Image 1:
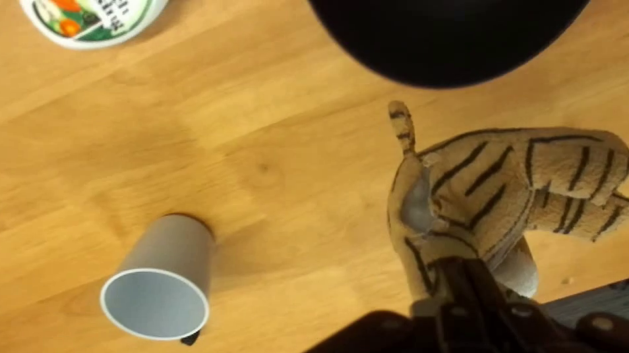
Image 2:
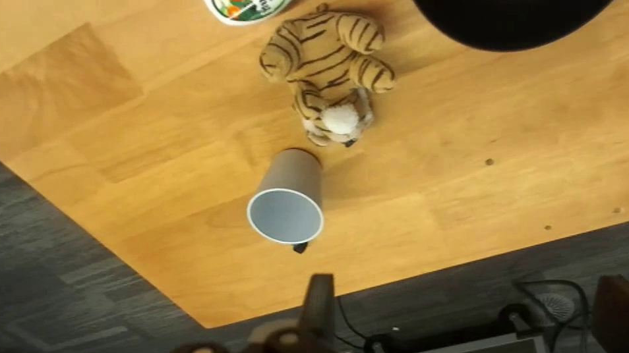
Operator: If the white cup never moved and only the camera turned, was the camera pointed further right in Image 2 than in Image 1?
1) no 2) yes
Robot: 1
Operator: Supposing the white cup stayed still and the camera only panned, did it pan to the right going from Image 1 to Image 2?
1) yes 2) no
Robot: 2
